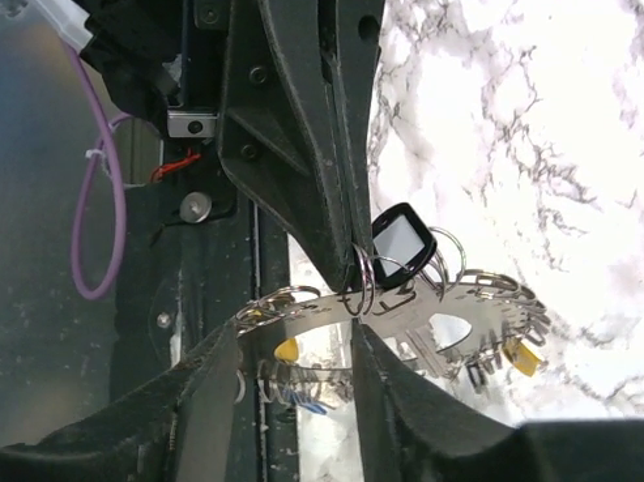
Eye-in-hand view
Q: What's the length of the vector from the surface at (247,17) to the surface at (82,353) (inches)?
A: 13.7 in
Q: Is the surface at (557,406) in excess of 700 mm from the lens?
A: No
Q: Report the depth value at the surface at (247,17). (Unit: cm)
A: 17.1 cm
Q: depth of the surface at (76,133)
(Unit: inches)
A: 20.7 in
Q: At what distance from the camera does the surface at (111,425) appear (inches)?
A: 3.1 in
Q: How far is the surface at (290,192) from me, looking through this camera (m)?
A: 0.184 m
